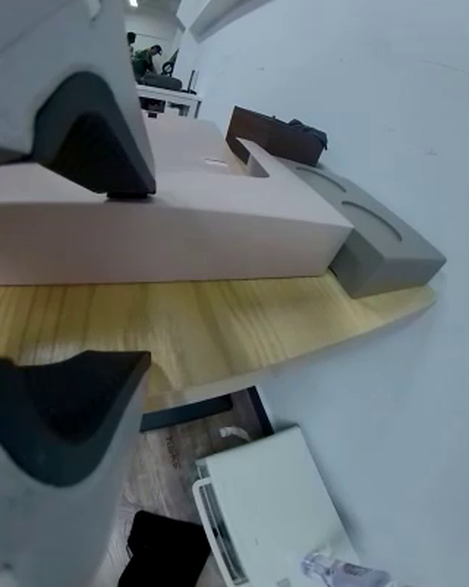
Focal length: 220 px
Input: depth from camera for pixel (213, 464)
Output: 48.1 cm
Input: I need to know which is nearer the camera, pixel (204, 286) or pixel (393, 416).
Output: Pixel (204, 286)
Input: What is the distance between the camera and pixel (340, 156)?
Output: 36.8 cm
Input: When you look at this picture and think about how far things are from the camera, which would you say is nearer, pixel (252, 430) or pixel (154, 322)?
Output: Pixel (154, 322)
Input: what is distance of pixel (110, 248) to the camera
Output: 11.8 cm
